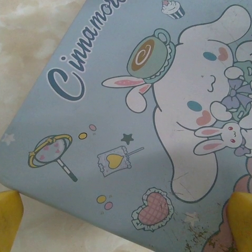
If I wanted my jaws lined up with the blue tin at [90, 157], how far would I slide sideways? Left: 1.7 centimeters.
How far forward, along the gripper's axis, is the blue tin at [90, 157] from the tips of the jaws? 1.5 centimeters.
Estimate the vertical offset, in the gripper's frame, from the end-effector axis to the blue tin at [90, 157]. Up: 1.5 centimeters.
